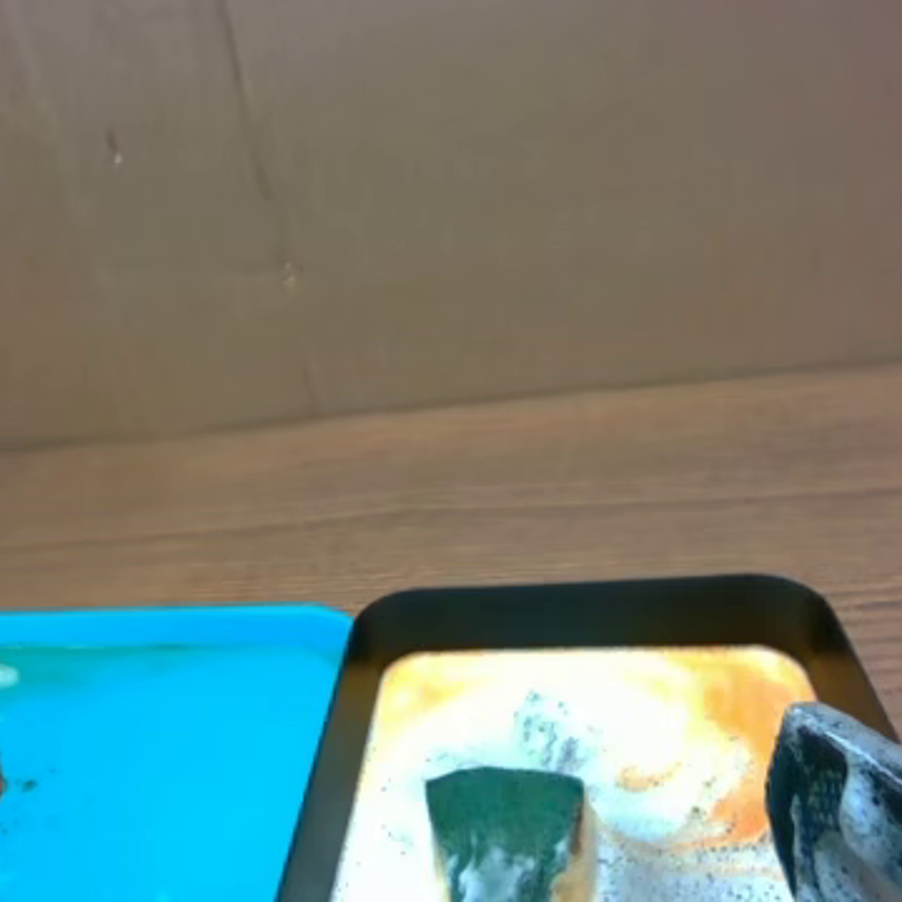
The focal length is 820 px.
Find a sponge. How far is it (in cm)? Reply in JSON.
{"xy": [502, 828], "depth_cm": 25.4}
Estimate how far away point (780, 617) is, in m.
0.327
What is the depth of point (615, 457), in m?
0.519
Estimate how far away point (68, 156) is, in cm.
58.1
